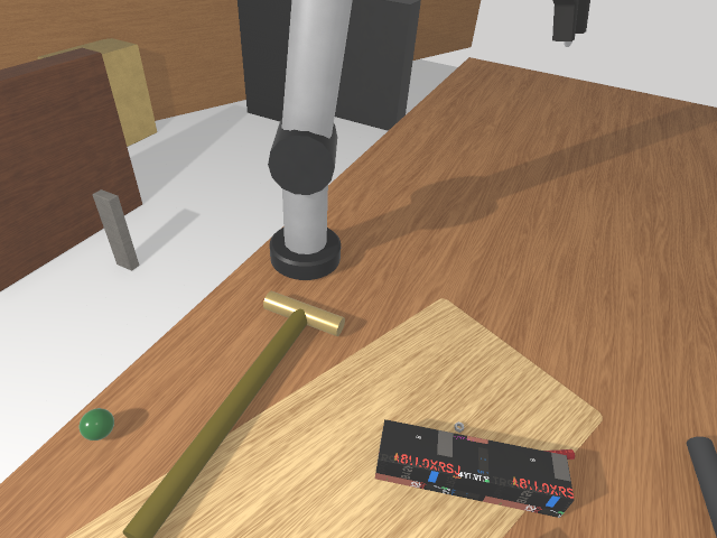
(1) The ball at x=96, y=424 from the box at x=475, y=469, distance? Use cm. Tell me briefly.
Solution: approx 38.0 cm
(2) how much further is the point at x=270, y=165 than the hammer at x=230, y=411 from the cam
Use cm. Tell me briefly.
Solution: By about 8.5 cm.
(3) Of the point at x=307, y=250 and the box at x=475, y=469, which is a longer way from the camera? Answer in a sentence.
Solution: I'd go with the point at x=307, y=250.
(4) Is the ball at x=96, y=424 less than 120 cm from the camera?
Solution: Yes.
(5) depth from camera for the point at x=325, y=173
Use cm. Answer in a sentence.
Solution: It's 59.0 cm away.
